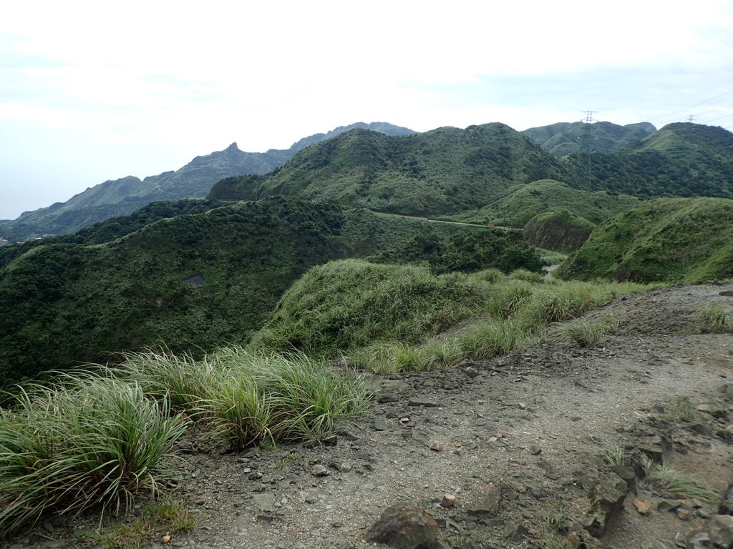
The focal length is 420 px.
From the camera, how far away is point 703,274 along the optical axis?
11148mm

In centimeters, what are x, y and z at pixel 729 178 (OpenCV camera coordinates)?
(6790, -1803, 7869)

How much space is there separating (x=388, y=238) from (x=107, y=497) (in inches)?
1857

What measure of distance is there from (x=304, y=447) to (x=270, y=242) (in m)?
40.9

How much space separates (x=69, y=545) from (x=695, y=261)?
1582 cm

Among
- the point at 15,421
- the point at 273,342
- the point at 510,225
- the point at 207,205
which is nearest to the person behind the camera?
the point at 15,421

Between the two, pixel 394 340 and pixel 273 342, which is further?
pixel 273 342

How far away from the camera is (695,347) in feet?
18.0

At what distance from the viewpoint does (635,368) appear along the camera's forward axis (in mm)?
4891

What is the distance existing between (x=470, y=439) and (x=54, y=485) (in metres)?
2.78

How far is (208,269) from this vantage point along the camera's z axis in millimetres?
38531

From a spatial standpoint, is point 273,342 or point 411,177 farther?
point 411,177

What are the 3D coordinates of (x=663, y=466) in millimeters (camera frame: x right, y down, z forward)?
(2127, 1378, 3012)

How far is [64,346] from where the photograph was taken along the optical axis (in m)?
29.2

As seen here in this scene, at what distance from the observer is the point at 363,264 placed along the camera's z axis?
1758 centimetres

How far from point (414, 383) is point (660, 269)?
12.6 meters

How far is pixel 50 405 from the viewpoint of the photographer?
3062 mm

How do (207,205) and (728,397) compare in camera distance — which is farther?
(207,205)

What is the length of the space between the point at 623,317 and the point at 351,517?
6.18 meters

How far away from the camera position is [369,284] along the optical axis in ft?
48.5

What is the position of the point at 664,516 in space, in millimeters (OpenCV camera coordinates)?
(1816, 1476, 2559)

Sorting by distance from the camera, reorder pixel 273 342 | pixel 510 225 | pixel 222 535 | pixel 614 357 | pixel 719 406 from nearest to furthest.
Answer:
pixel 222 535 → pixel 719 406 → pixel 614 357 → pixel 273 342 → pixel 510 225

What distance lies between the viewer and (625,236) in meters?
17.2
